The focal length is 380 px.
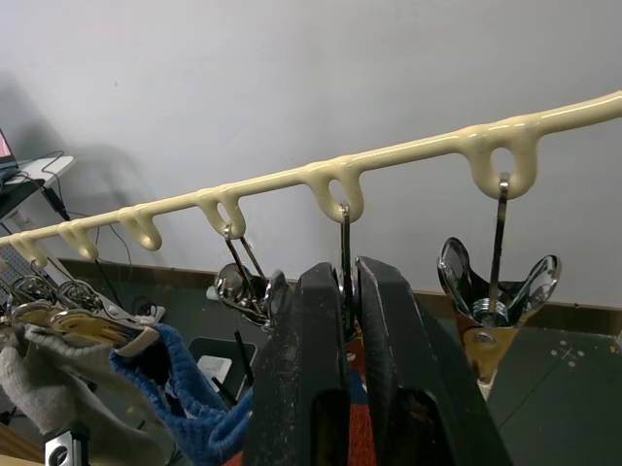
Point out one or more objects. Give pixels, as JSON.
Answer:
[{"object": "empty clip", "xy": [496, 292]}, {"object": "hanger bar", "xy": [389, 156]}]

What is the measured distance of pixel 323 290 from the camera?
0.082 meters

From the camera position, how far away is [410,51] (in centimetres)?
70.0

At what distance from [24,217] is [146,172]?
305mm

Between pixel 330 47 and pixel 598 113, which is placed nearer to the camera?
pixel 598 113

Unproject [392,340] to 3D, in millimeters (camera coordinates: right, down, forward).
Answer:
(14, 20, 67)

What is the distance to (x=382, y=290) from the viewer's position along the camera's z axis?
3.15 inches

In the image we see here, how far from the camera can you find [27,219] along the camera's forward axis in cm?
92.3

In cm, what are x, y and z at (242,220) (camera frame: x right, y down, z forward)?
(-2.4, -0.3, 13.3)

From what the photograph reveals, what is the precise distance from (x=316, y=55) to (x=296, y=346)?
76.9 cm

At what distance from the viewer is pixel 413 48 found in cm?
69.4

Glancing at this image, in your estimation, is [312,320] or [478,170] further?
[478,170]

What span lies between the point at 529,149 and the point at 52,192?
106.2 centimetres

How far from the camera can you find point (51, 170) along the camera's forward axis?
0.940m

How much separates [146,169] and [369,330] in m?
1.088

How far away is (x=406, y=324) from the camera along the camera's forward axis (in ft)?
0.231

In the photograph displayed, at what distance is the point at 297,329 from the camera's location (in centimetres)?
7.0

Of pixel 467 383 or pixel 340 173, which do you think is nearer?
pixel 467 383
